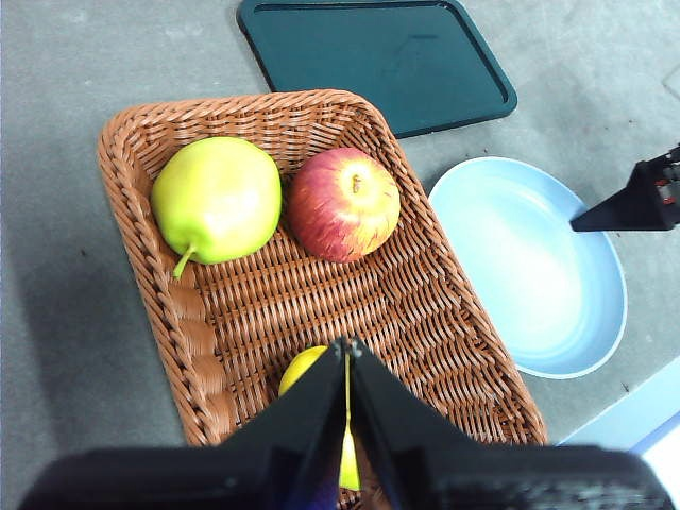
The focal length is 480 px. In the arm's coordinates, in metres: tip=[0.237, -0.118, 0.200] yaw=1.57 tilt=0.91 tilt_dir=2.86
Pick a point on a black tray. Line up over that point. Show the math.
Black tray: pixel (419, 58)
Where the gripper would land: (242, 446)
Offset right in the image: about 0.138 m
Offset up in the image: about 0.374 m
Image right, in the arm's axes = (cos(yaw), sin(yaw)) = (cos(1.57), sin(1.57)) = (0.001, 1.000)
Image up, in the arm's axes = (-sin(yaw), cos(yaw)) = (-1.000, 0.001)
Move = offset right * image right + offset up * image up = 0.138 * (0.001, 1.000) + 0.374 * (-1.000, 0.001) = (-0.374, 0.138) m
Goal = tip + move = (0.237, -0.118) + (-0.374, 0.138) = (-0.137, 0.020) m
Length of the move = sqrt((-0.374)^2 + 0.138^2) = 0.399 m
Lined up to begin with (within 0.02 m)? 0.399 >= 0.02, so no
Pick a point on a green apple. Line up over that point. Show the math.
Green apple: pixel (216, 193)
Where the gripper would land: (242, 446)
Offset right in the image: about -0.040 m
Offset up in the image: about 0.118 m
Image right, in the arm's axes = (cos(yaw), sin(yaw)) = (cos(1.57), sin(1.57)) = (0.001, 1.000)
Image up, in the arm's axes = (-sin(yaw), cos(yaw)) = (-1.000, 0.001)
Move = offset right * image right + offset up * image up = -0.040 * (0.001, 1.000) + 0.118 * (-1.000, 0.001) = (-0.118, -0.040) m
Goal = tip + move = (0.237, -0.118) + (-0.118, -0.040) = (0.119, -0.158) m
Length of the move = sqrt((-0.118)^2 + (-0.040)^2) = 0.125 m
Lined up to begin with (within 0.02 m)? 0.125 >= 0.02, so no
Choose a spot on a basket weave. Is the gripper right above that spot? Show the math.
Basket weave: pixel (230, 324)
Where the gripper would land: (242, 446)
Offset right in the image: about -0.018 m
Offset up in the image: about 0.069 m
Image right, in the arm's axes = (cos(yaw), sin(yaw)) = (cos(1.57), sin(1.57)) = (0.001, 1.000)
Image up, in the arm's axes = (-sin(yaw), cos(yaw)) = (-1.000, 0.001)
Move = offset right * image right + offset up * image up = -0.018 * (0.001, 1.000) + 0.069 * (-1.000, 0.001) = (-0.069, -0.018) m
Goal = tip + move = (0.237, -0.118) + (-0.069, -0.018) = (0.168, -0.136) m
Length of the move = sqrt((-0.069)^2 + (-0.018)^2) = 0.071 m
Lined up (within 0.02 m)? 0.071 >= 0.02, so no
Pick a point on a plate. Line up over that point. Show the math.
Plate: pixel (548, 282)
Where the gripper would land: (242, 446)
Offset right in the image: about 0.259 m
Offset up in the image: about 0.148 m
Image right, in the arm's axes = (cos(yaw), sin(yaw)) = (cos(1.57), sin(1.57)) = (0.001, 1.000)
Image up, in the arm's axes = (-sin(yaw), cos(yaw)) = (-1.000, 0.001)
Move = offset right * image right + offset up * image up = 0.259 * (0.001, 1.000) + 0.148 * (-1.000, 0.001) = (-0.148, 0.259) m
Goal = tip + move = (0.237, -0.118) + (-0.148, 0.259) = (0.089, 0.141) m
Length of the move = sqrt((-0.148)^2 + 0.259^2) = 0.298 m
Lined up to begin with (within 0.02 m)? 0.298 >= 0.02, so no
